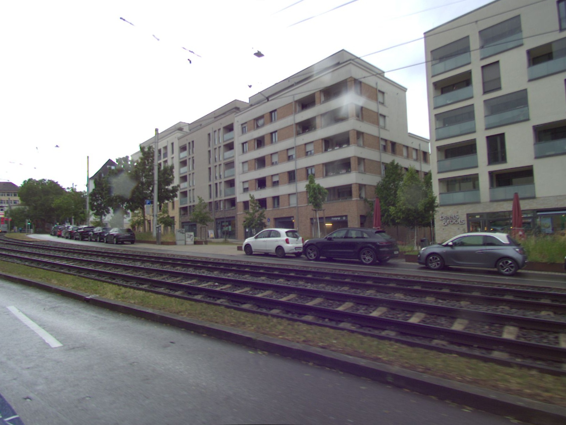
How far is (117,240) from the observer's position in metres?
30.8

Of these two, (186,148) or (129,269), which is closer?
(129,269)

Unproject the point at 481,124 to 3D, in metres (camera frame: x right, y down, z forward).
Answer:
(16.15, -7.00, 29.73)

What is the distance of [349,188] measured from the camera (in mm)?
41496

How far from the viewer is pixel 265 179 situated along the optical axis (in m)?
51.7

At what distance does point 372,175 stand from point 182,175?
3907 centimetres

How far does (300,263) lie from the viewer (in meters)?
15.3

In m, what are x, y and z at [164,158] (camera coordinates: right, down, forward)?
(-24.39, -10.79, 71.33)

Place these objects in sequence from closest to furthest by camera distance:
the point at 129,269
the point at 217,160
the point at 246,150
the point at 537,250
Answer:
the point at 129,269, the point at 537,250, the point at 246,150, the point at 217,160

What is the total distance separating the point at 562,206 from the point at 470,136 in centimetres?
817

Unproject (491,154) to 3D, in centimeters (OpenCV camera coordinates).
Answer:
(1683, -456, 2962)

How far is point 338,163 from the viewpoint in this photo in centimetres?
4247

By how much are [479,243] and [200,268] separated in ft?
33.0

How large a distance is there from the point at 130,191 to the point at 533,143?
115 ft

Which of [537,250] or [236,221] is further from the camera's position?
[236,221]

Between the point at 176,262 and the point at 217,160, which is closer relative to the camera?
the point at 176,262

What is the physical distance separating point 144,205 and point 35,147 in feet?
38.6

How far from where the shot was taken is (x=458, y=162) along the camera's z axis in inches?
1215

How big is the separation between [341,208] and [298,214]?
256 inches

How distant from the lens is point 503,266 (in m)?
12.7

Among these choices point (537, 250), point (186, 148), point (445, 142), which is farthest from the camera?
point (186, 148)

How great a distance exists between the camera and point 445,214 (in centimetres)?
3161

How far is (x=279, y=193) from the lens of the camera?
153 feet
